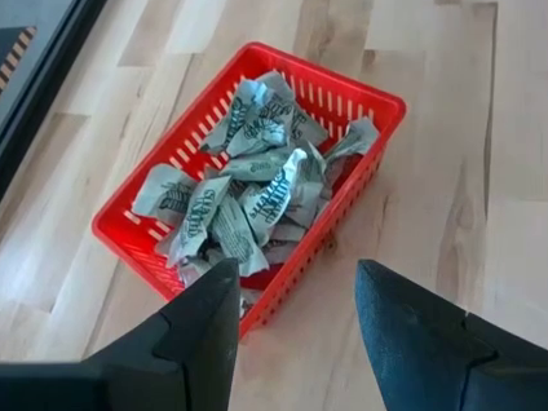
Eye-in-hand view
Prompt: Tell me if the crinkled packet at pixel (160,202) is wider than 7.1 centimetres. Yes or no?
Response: No.

